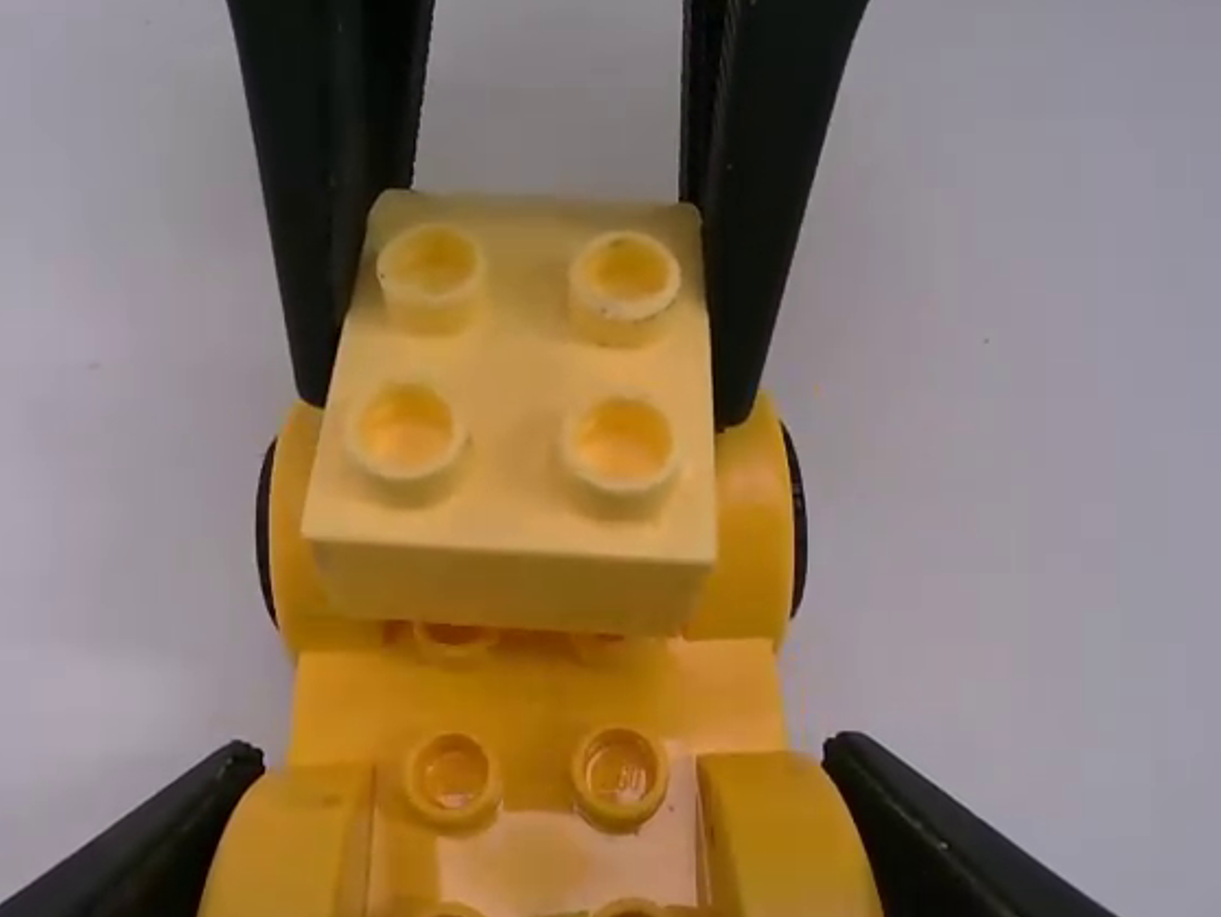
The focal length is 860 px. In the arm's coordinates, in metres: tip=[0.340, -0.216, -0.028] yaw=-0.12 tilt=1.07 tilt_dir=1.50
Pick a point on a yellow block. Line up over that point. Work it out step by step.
Yellow block: pixel (513, 473)
Where the gripper would land: (543, 786)
Gap right in the picture ≈ 0.001 m
Gap up in the picture ≈ 0.013 m
Picture right, in the arm's axes = (cos(yaw), sin(yaw)) = (cos(-0.12), sin(-0.12)) = (0.993, -0.120)
Picture up, in the arm's axes = (-sin(yaw), cos(yaw)) = (0.120, 0.993)
Move = gap right * picture right + gap up * picture up = 0.001 * (0.993, -0.120) + 0.013 * (0.120, 0.993) = (0.003, 0.013) m
Goal = tip + move = (0.340, -0.216) + (0.003, 0.013) = (0.343, -0.203) m
Length of the move = sqrt(0.003^2 + 0.013^2) = 0.013 m
Lined up before the move (within 0.02 m)? 0.013 < 0.02, so yes
